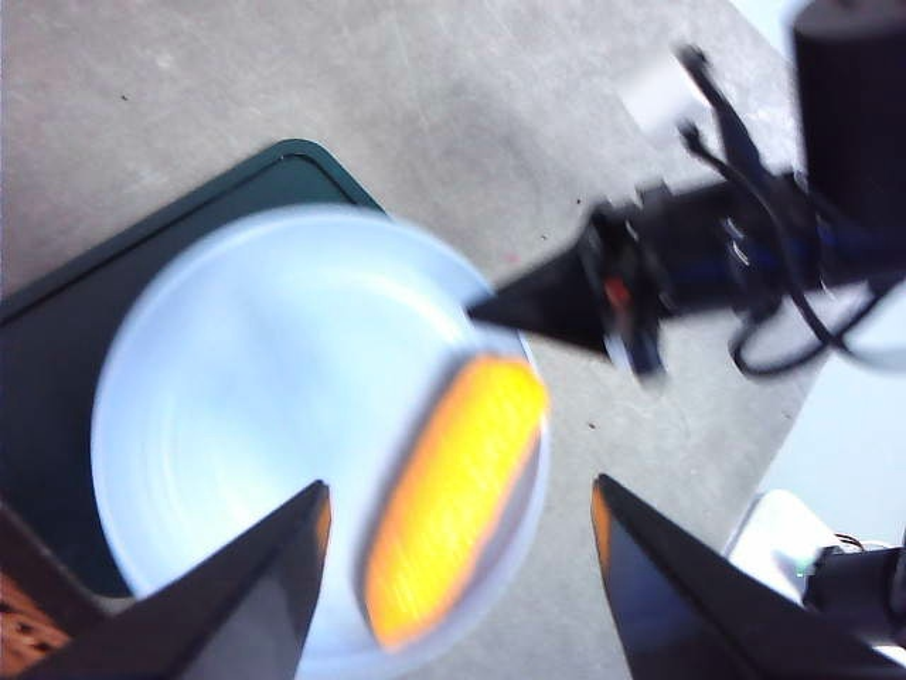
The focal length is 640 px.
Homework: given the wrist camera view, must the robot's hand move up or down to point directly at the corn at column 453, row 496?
down
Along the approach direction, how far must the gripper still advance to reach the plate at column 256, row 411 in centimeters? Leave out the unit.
17.7
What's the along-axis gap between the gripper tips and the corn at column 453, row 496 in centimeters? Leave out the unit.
15.8
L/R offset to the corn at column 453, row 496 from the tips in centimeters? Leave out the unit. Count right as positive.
-0.6
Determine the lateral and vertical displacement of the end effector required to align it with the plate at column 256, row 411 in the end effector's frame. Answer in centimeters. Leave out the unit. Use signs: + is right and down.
(-10.2, 7.1)
